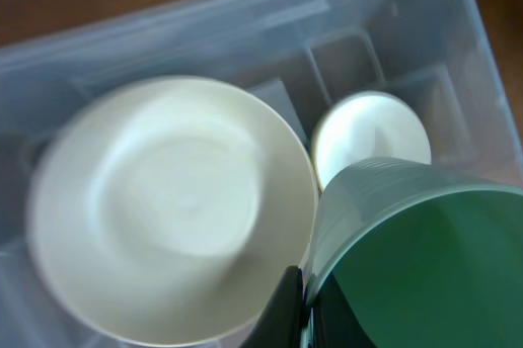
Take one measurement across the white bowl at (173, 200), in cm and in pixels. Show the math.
True size ≈ 20.3 cm
Edges: (82, 320), (260, 100)
Apparent size = √((260 - 82)² + (320 - 100)²) = 283 px
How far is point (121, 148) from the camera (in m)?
0.26
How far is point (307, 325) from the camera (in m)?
0.07
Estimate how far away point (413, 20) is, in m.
0.31
